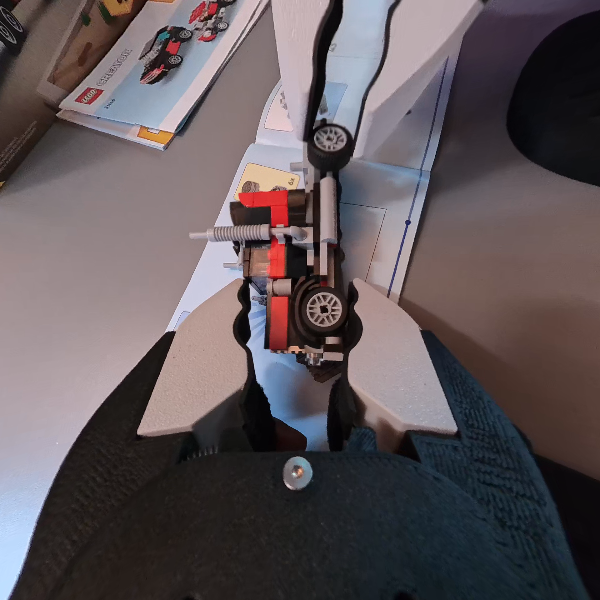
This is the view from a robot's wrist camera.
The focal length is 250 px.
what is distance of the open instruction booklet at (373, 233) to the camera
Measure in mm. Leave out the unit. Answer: 155
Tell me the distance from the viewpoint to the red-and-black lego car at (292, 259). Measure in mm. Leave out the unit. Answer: 118
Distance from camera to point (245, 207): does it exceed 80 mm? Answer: Yes.
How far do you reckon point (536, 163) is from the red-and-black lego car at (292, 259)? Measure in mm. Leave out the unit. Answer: 167
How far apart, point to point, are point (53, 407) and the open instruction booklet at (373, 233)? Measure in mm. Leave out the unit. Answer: 218
